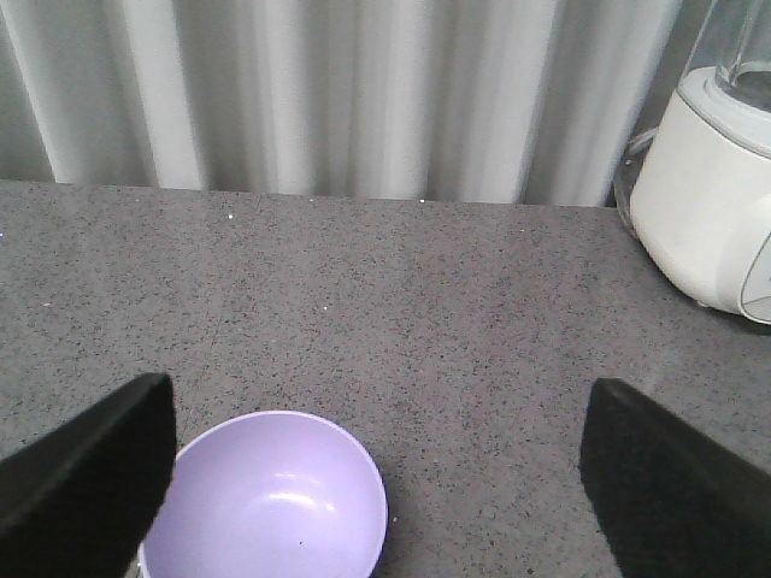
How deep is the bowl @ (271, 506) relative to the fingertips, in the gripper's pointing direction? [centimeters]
20.1 centimeters
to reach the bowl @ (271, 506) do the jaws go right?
no
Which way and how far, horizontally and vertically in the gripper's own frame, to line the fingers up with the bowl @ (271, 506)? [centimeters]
left: 7.0 centimeters, then down: 20.6 centimeters
